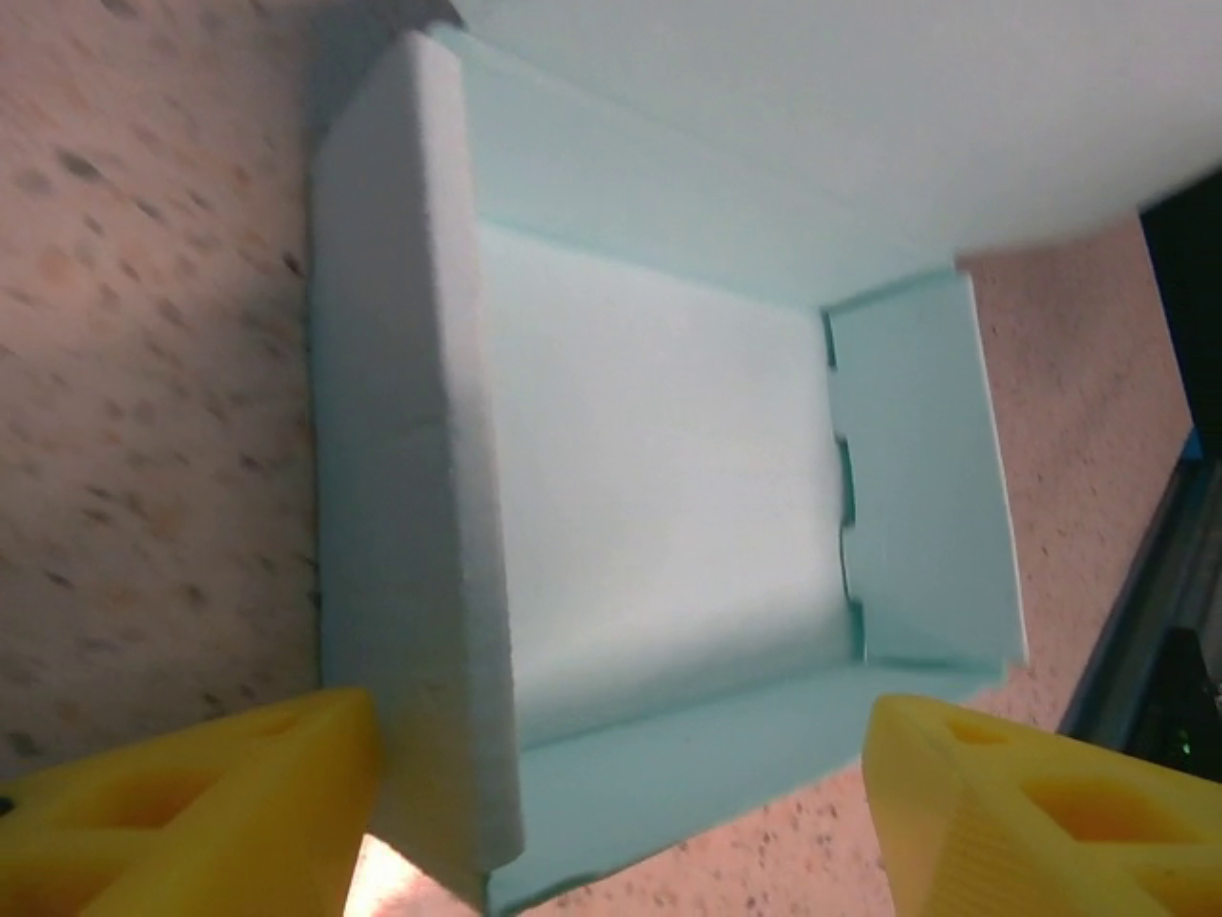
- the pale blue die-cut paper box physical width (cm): 11.2
